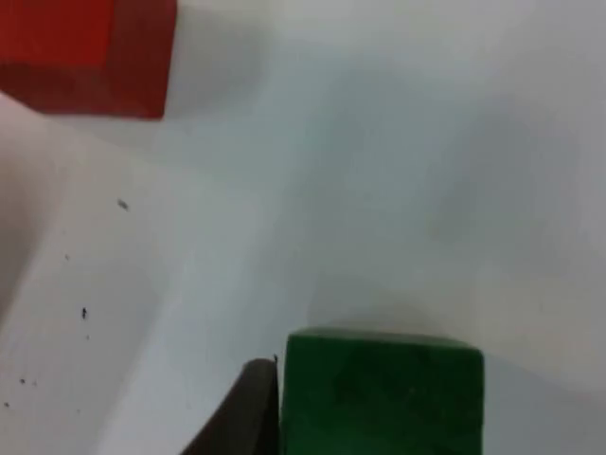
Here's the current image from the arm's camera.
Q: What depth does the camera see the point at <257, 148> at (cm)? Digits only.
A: 21.1
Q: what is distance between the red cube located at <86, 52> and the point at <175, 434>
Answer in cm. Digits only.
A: 12.5
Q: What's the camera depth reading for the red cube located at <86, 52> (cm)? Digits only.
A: 16.8
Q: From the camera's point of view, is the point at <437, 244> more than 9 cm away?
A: Yes.
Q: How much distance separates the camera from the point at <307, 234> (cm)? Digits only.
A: 20.4
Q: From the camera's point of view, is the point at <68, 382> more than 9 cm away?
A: Yes.
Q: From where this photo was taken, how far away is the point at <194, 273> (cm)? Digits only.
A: 20.6
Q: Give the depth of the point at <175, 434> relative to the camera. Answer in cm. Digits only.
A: 19.8
